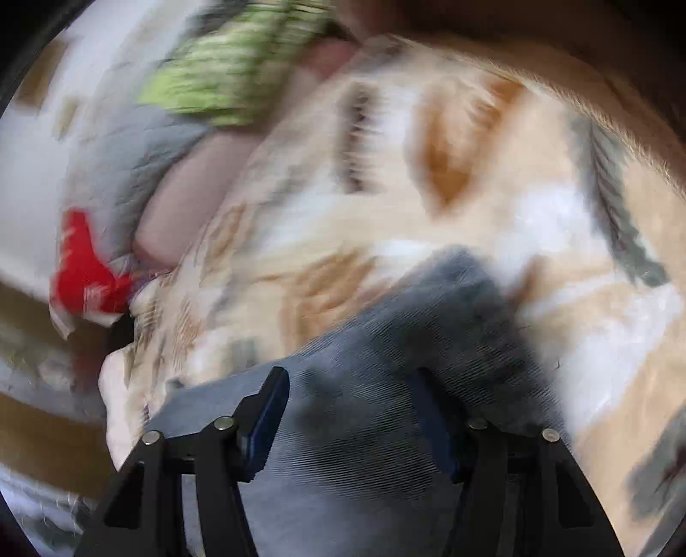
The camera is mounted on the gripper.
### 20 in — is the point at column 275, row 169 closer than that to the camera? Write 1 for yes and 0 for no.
1

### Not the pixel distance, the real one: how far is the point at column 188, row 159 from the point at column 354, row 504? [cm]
approx. 65 cm

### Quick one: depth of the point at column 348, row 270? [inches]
approx. 7 in

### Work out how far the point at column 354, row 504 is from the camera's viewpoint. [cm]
approx. 11 cm

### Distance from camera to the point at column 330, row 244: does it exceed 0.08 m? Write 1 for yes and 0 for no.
1

